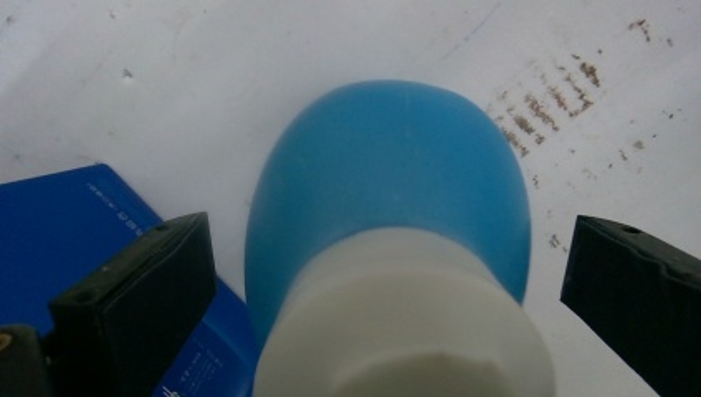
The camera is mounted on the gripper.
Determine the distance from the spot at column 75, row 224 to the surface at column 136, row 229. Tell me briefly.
About 3.4 cm apart.
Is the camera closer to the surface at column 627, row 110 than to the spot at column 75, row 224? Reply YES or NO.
NO
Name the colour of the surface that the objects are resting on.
The surface is white with some brown marks.
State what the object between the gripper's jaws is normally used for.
It looks like a bottle, which is normally used for holding liquid.
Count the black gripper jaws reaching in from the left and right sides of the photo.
There are two black gripper jaws.
